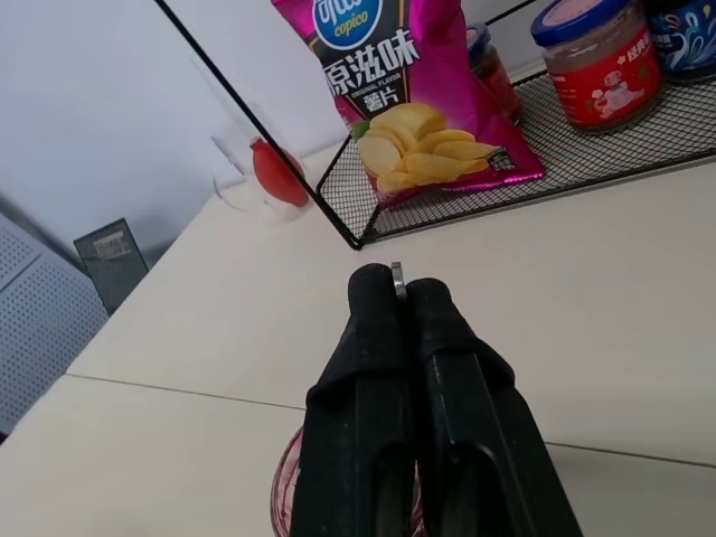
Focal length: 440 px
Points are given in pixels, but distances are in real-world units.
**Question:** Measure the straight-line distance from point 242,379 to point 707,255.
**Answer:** 30.3cm

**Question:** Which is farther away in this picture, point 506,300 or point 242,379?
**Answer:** Point 242,379

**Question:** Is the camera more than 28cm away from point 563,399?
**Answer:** No

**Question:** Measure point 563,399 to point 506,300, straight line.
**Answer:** 7.0cm

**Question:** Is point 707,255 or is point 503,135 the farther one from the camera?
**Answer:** Point 503,135

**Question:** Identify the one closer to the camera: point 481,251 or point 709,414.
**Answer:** Point 709,414

